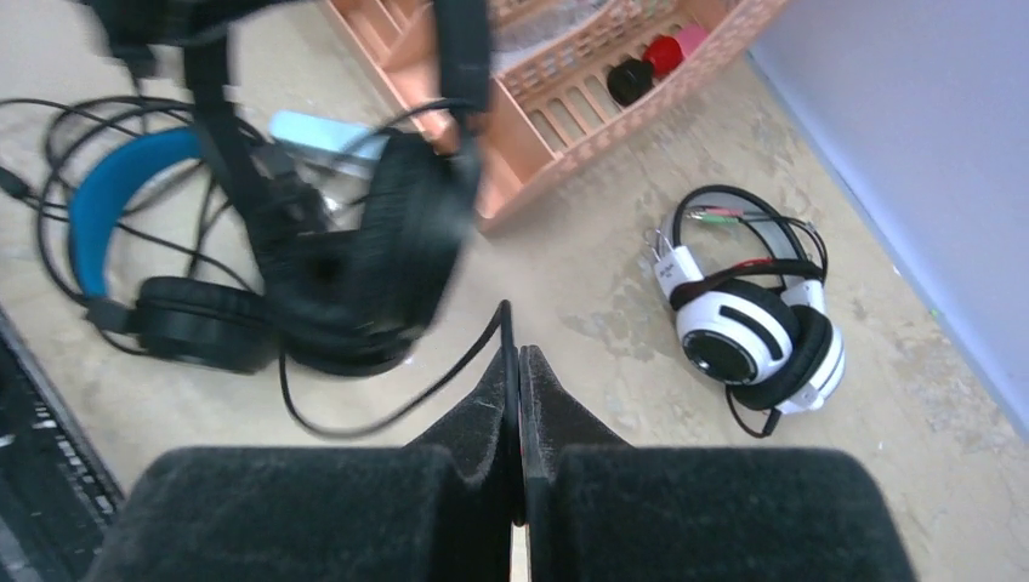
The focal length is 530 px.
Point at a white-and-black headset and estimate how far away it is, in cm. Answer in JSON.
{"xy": [759, 336], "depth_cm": 41.6}
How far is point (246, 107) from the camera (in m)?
0.463
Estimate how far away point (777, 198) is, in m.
0.546
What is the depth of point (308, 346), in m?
0.205
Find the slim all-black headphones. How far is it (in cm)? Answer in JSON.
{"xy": [323, 327], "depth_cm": 20.0}
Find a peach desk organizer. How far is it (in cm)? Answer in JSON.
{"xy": [558, 121], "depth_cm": 51.2}
